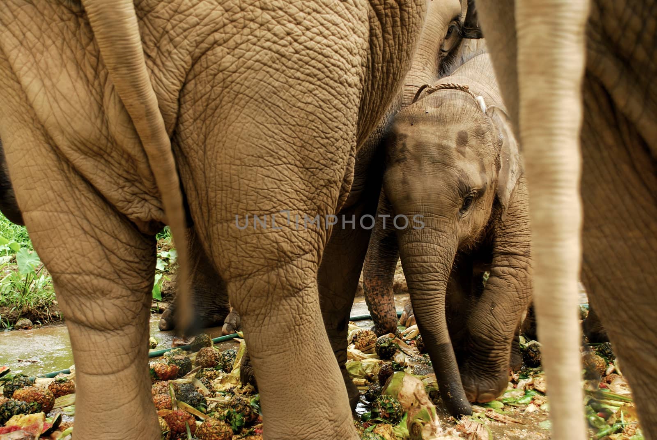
Camera distance of the braided rope? A rough figure will do.
Answer:
11 ft.
The surface at <249, 268> nearer to the lens than the baby elephant at <455, 229>?
Answer:
Yes.
In this photo, does the pineapple at <36, 397> lie less than 4.8 ft from the point the shot was taken from?
Answer:
No.
